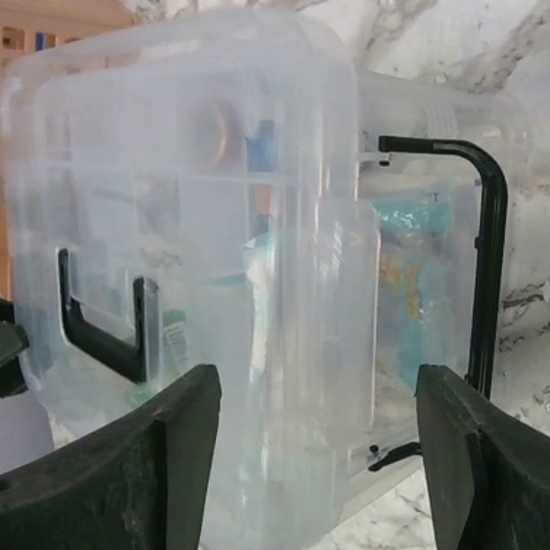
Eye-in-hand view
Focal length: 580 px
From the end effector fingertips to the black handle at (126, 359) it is 115 mm.
